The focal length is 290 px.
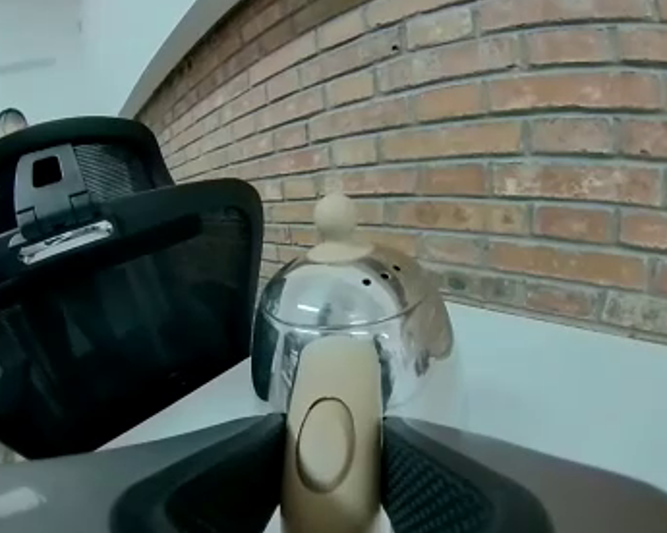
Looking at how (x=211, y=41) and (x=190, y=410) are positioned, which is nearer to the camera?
(x=190, y=410)

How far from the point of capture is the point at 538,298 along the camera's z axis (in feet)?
1.313

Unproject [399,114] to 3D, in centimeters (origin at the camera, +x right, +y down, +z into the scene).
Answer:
(11.1, -25.9, 46.2)

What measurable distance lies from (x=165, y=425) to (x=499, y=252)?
53.3cm

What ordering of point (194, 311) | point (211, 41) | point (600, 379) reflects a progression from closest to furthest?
point (600, 379) < point (194, 311) < point (211, 41)

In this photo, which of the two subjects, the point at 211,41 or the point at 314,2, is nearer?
the point at 314,2

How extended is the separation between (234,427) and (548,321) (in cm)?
48.0

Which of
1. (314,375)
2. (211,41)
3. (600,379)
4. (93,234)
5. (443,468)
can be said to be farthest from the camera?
(211,41)

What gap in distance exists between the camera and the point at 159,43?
663mm

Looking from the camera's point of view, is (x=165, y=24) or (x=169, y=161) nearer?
(x=165, y=24)

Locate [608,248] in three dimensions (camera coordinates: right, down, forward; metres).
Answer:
(0.376, -0.027, 0.313)

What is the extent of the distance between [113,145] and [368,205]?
1.434 ft

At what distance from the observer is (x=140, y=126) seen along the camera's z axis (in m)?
0.343

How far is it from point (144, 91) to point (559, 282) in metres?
1.425

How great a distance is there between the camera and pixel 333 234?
0.143m

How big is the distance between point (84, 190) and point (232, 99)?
0.664m

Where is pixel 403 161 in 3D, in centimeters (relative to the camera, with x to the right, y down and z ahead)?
(12.1, -18.4, 48.7)

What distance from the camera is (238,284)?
456 mm

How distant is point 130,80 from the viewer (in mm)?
879

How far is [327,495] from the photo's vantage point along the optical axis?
0.085 m

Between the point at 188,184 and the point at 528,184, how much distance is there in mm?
459

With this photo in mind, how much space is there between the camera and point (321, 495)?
0.085 m

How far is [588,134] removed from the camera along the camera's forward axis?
0.291 metres
